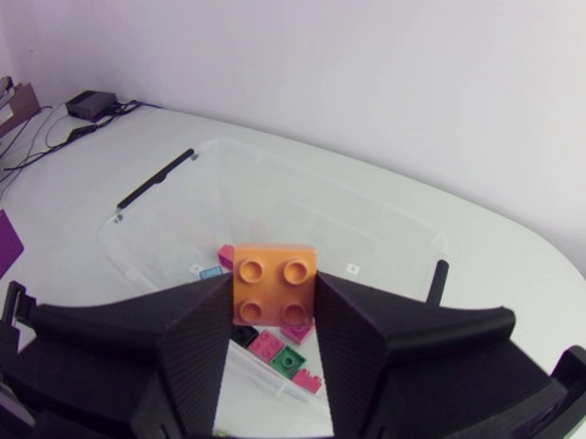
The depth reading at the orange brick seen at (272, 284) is 9.7 cm.
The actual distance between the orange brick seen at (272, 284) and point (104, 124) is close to 87.3 cm.
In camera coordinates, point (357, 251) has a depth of 29.4 cm.
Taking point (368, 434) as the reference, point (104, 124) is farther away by 63.2 cm.
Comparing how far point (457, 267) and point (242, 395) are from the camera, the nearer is point (242, 395).
